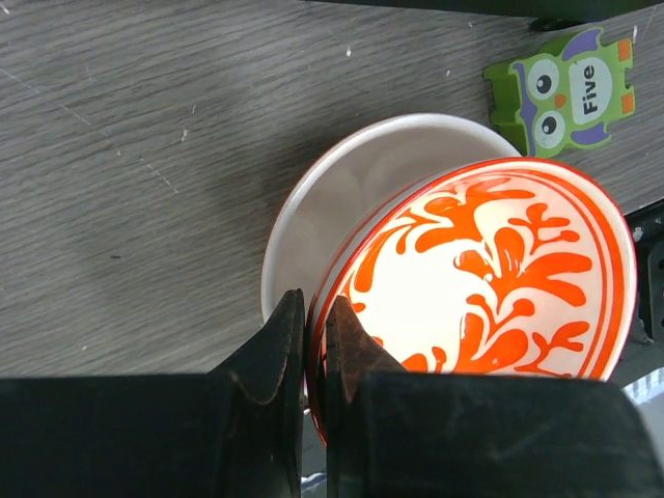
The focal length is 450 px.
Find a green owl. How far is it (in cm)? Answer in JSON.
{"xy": [560, 90], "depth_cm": 20.5}
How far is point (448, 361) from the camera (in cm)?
17.8
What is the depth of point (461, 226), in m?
0.16
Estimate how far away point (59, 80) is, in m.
0.16
